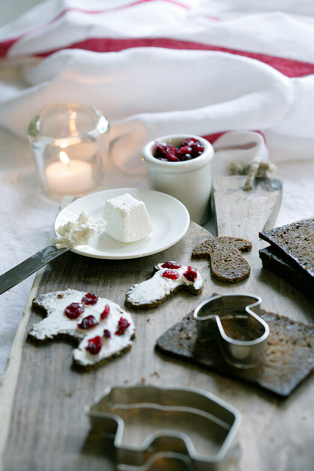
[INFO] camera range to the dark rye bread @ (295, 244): 443 millimetres
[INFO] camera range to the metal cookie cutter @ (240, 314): 409 millimetres
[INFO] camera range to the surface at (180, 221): 486 millimetres
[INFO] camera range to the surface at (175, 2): 746 millimetres
